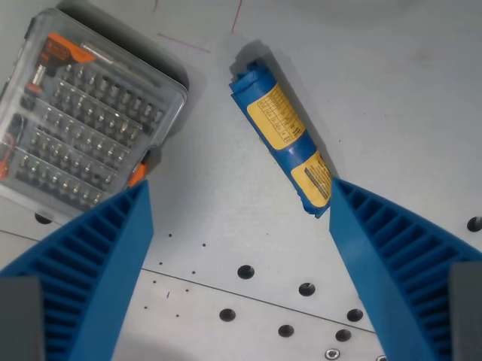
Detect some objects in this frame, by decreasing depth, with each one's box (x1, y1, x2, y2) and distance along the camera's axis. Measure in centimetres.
clear plastic screwdriver bit case: [0, 9, 187, 223]; 39.3 cm
blue cylindrical package: [230, 62, 331, 218]; 37.2 cm

